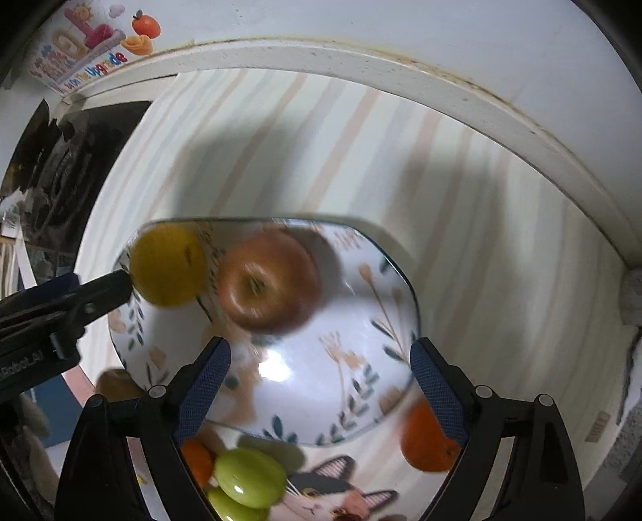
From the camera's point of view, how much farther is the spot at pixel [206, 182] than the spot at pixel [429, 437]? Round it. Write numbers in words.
three inches

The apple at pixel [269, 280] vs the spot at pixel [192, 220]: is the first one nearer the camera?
yes

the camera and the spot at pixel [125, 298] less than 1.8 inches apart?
no

